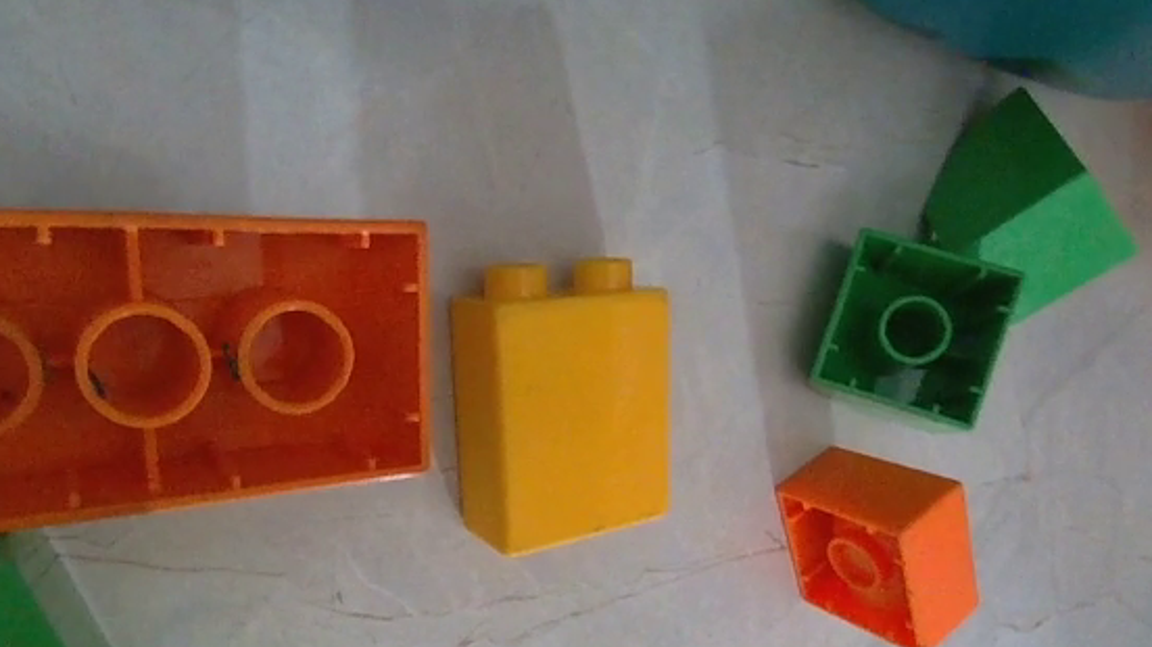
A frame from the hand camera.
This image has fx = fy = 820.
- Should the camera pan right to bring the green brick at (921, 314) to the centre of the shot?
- Yes
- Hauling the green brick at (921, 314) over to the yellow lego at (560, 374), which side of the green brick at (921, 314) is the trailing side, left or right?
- Right
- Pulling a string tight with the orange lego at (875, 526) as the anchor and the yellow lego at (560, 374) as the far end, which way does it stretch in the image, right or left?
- Left
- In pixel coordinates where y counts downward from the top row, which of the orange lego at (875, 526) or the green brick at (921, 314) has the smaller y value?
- The green brick
